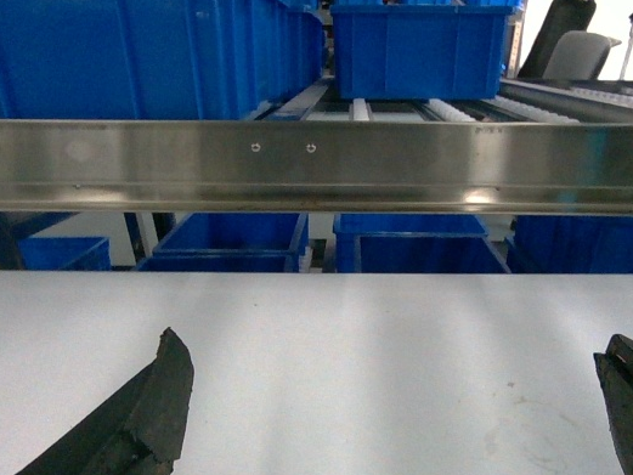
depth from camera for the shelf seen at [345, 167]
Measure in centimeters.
It's about 52.6cm away.

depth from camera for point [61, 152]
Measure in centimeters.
It's about 53.1cm away.

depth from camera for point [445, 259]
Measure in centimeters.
It's about 126.1cm away.

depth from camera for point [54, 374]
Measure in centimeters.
It's about 46.4cm away.

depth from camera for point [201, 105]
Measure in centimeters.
It's about 51.4cm away.

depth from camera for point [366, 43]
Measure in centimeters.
It's about 93.2cm away.

